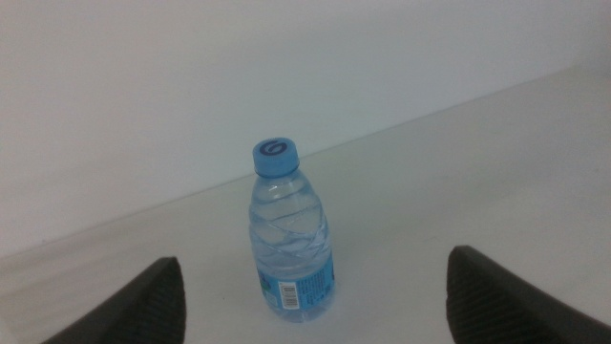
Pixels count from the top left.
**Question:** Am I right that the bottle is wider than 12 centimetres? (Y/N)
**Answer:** N.

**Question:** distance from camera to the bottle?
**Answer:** 31.9 centimetres from the camera.

